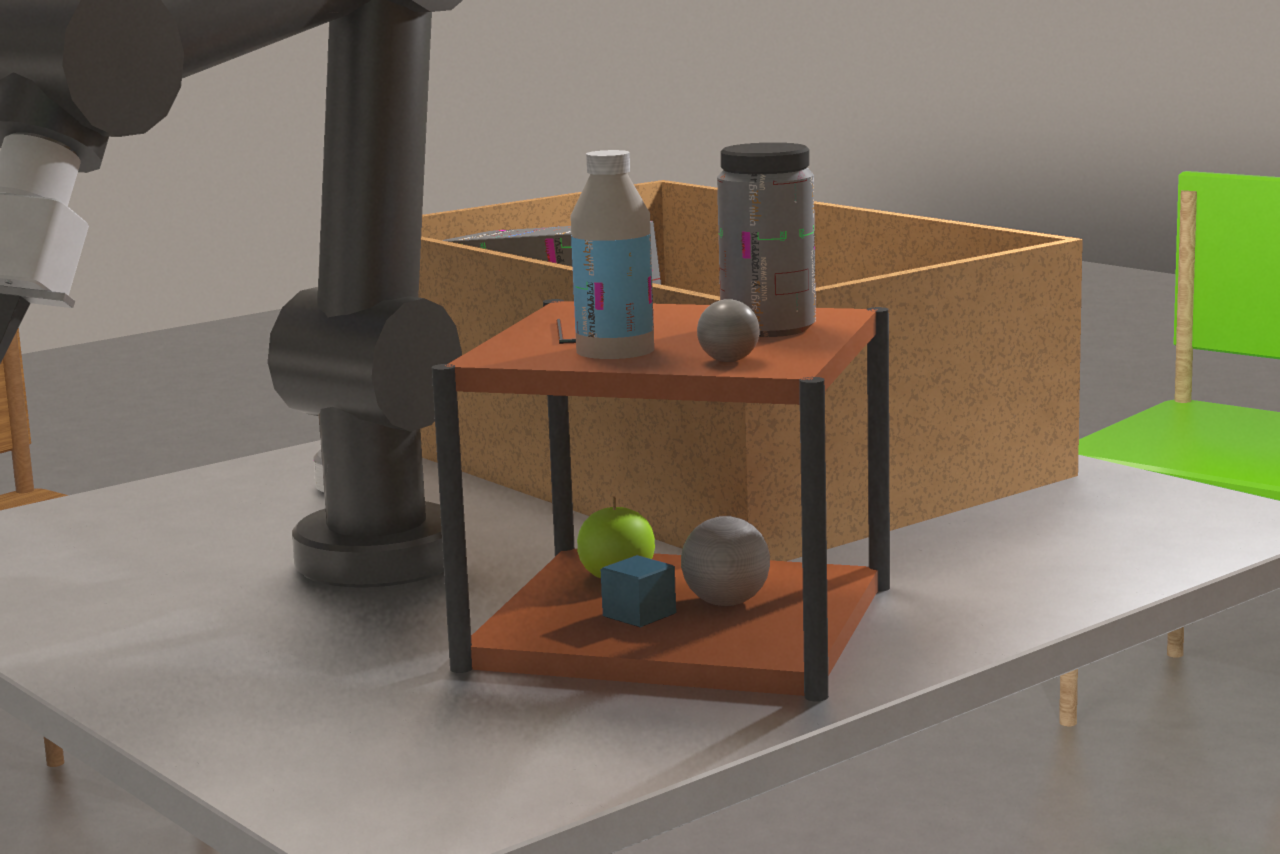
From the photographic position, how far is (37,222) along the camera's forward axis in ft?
4.692

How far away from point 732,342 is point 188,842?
6.457 ft

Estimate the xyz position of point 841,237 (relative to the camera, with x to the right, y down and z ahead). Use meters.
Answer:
(0.202, -0.190, 2.129)

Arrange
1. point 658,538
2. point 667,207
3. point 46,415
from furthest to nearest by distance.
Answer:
1. point 46,415
2. point 667,207
3. point 658,538

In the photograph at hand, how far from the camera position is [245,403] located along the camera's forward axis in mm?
5796

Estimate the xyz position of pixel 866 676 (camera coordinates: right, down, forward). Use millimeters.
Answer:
(159, 175, 1485)

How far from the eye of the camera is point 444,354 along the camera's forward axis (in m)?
1.722

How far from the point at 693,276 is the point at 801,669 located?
93.6 cm

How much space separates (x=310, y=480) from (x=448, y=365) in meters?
0.588

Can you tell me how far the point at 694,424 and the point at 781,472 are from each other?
82mm

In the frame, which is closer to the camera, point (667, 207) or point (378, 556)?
point (378, 556)

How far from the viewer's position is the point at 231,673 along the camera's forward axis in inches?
60.37

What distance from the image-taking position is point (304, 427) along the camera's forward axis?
551.5 cm

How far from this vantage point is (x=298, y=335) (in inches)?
67.07

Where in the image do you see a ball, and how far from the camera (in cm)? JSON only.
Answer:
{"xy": [728, 330], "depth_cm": 142.9}

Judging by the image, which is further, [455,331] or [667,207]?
[667,207]

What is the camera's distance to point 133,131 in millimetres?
1477

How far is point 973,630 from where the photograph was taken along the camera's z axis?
1567 millimetres
